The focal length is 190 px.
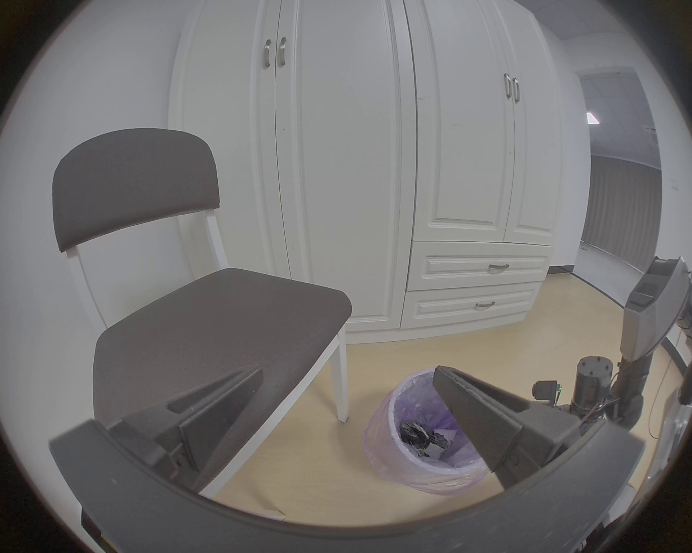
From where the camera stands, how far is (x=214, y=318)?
0.241 meters

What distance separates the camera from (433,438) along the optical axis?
290 mm

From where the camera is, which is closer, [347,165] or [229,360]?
[229,360]

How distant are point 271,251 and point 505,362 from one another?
1013 mm

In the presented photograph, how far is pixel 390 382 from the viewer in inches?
23.43

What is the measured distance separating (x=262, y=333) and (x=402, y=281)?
0.523 meters

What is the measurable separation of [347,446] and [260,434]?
1.300 ft

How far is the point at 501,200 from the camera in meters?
0.517

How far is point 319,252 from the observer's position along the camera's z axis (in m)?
0.584

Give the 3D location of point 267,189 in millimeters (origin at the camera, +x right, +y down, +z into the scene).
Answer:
(-226, -256, 491)

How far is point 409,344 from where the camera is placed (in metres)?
0.759

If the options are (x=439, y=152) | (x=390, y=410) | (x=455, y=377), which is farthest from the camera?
(x=439, y=152)

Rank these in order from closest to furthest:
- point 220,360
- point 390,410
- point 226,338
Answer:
point 220,360 → point 226,338 → point 390,410

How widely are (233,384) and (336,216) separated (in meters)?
0.522

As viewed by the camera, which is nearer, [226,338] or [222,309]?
[226,338]

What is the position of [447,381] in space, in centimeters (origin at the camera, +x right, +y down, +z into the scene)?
(4.8, 4.9, 7.4)

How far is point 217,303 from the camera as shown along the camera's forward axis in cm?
27.8

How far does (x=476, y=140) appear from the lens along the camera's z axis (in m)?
0.433

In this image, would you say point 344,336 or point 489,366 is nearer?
point 344,336

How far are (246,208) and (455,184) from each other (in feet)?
2.140

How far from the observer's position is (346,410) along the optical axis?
0.453 m

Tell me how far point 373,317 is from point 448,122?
0.714m

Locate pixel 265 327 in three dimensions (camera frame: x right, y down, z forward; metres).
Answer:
(-0.104, 0.065, 0.228)
